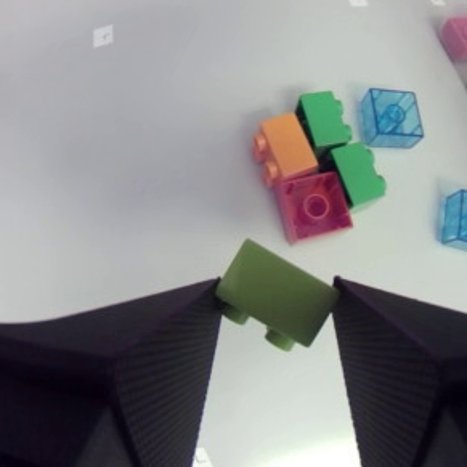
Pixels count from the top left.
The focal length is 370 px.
Q: What size is the olive green brick along its longest edge in centimetres? Tell me briefly.
A: 3.1 cm or so.
Q: Say the depth of the olive green brick. Report lengths in centimetres. Tell me briefly.
A: The depth is 9.9 cm.
